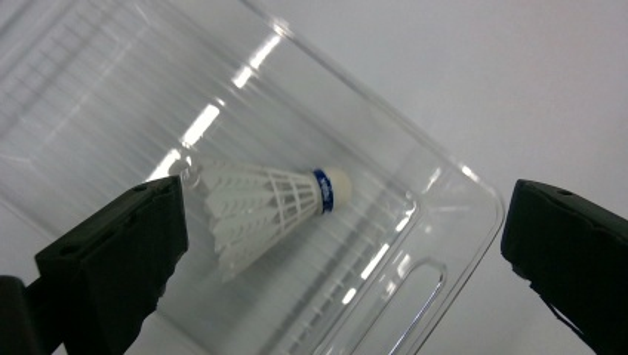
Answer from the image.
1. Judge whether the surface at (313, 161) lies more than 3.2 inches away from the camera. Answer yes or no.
yes
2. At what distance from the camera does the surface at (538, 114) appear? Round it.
The depth is 8 inches.
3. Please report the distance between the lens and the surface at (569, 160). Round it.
The camera is 8 inches from the surface at (569, 160).
